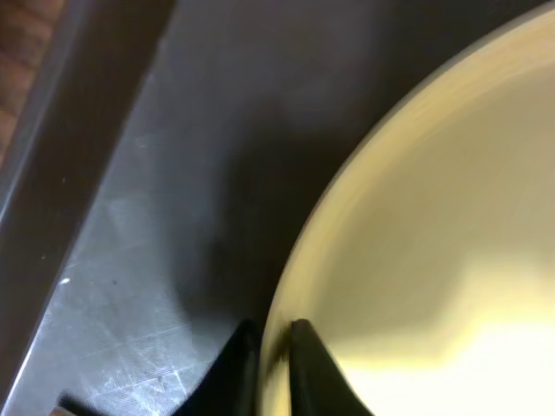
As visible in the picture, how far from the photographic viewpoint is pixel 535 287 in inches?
3.79

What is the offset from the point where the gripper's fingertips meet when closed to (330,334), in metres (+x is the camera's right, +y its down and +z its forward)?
(0.017, -0.001, 0.001)

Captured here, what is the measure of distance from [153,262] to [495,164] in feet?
0.29

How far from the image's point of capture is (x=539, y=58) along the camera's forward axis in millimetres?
86

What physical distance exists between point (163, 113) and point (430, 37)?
6.5 centimetres

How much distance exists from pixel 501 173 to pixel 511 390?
0.193ft

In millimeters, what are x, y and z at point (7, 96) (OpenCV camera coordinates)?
(-64, -27, 87)

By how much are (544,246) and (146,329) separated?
0.10m

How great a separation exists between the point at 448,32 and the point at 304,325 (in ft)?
0.25

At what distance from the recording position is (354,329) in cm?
9.6

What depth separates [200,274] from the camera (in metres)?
0.10

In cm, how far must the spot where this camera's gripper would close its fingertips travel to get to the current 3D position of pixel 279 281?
1.5

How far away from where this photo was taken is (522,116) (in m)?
0.09

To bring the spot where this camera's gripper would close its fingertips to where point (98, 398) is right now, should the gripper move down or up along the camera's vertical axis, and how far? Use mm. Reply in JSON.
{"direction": "down", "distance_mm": 19}

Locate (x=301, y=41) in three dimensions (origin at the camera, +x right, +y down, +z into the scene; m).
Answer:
(0.005, -0.039, 0.087)

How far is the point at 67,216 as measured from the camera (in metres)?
0.09

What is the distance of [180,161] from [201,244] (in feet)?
0.07

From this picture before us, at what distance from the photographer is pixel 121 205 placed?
0.306 feet

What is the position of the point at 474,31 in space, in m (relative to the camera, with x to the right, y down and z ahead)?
(0.045, -0.040, 0.086)

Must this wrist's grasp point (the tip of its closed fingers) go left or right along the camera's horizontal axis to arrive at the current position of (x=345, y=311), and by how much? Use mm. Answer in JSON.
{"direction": "right", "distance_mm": 20}

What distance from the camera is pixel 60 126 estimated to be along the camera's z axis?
8.9 centimetres

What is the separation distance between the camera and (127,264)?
0.315 ft
